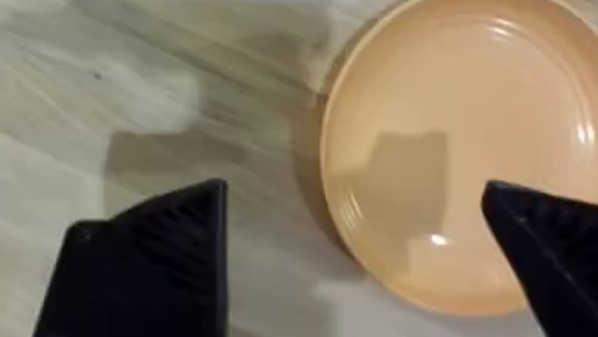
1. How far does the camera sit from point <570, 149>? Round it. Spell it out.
Thirty-six centimetres.
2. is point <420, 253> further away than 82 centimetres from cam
No.
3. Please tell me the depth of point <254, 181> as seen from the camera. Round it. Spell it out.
Thirty-two centimetres.
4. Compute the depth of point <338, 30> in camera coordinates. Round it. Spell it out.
Thirty-three centimetres.
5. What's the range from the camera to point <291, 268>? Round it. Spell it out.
Thirty-three centimetres.
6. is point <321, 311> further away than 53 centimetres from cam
No.
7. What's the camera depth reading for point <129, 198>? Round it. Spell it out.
Thirty-one centimetres.
